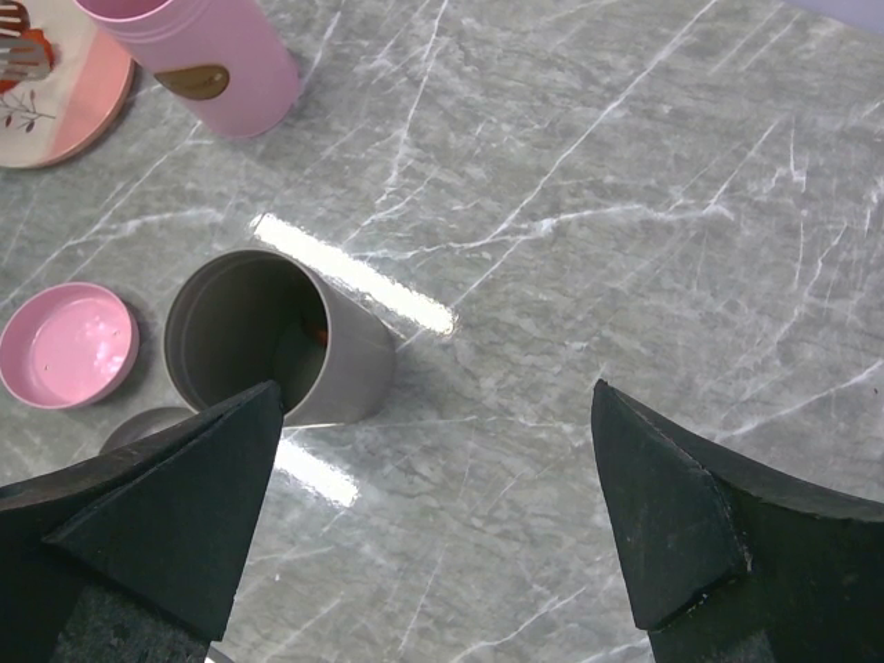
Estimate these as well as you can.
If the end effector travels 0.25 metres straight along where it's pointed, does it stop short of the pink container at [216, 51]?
Yep.
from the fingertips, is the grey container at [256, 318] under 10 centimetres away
Nope.
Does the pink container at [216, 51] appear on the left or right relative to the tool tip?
left
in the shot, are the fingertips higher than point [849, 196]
Nope.
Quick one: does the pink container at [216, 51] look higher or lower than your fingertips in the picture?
Higher.
